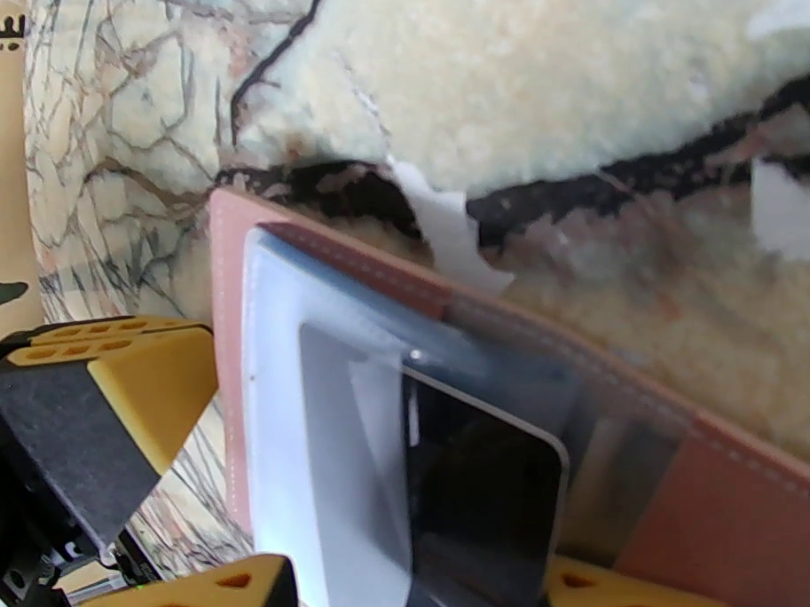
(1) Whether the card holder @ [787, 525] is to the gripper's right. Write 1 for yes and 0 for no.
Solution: 1
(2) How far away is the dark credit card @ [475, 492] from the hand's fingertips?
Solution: around 0.6 in
